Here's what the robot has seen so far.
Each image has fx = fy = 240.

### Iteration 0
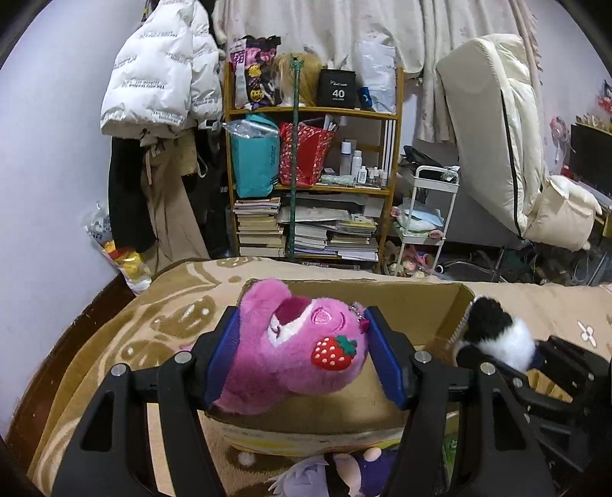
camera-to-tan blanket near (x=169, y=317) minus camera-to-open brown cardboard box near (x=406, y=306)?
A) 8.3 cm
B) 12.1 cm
A) 8.3 cm

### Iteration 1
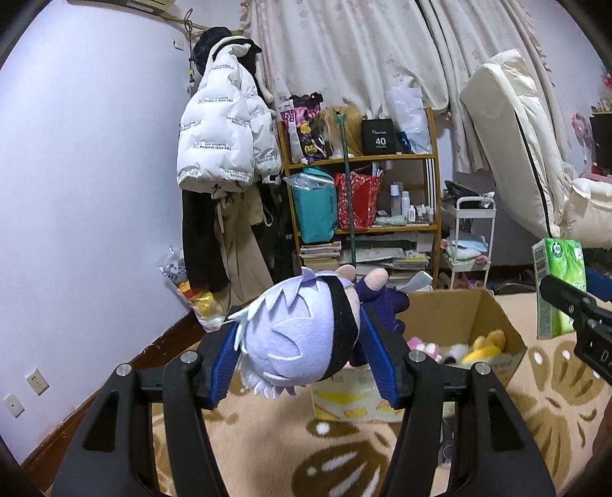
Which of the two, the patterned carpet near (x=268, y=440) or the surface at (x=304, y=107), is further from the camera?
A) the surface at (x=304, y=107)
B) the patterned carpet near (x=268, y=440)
A) the surface at (x=304, y=107)
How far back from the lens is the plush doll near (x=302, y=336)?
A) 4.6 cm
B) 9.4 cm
B) 9.4 cm
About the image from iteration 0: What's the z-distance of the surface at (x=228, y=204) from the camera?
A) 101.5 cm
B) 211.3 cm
A) 101.5 cm
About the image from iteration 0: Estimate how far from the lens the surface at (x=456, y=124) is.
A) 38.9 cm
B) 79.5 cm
B) 79.5 cm
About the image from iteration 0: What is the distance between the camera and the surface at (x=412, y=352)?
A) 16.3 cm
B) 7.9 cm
B) 7.9 cm
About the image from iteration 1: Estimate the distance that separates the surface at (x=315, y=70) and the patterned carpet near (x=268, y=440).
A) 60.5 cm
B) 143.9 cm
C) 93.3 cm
B) 143.9 cm
